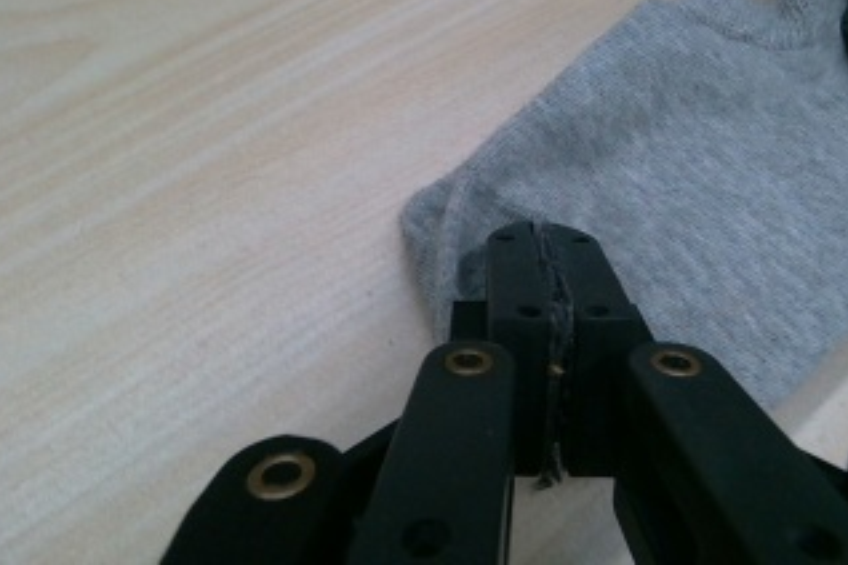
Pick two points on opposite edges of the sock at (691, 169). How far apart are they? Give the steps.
Real size ≈ 8.4 cm
Edges: (590, 49), (836, 340)
Size in pixels = √((836 - 590)² + (340 - 49)²) = 381 px
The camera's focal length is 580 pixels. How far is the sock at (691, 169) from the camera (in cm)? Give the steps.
Distance from the camera = focal length × real size / size in pixels = 580 × 8.4 / 381 = 12.8 cm
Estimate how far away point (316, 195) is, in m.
0.127
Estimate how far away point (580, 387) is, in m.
0.077
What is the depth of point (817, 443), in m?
0.104
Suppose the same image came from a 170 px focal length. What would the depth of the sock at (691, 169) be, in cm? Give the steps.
Distance from the camera = focal length × real size / size in pixels = 170 × 8.4 / 381 = 3.7 cm
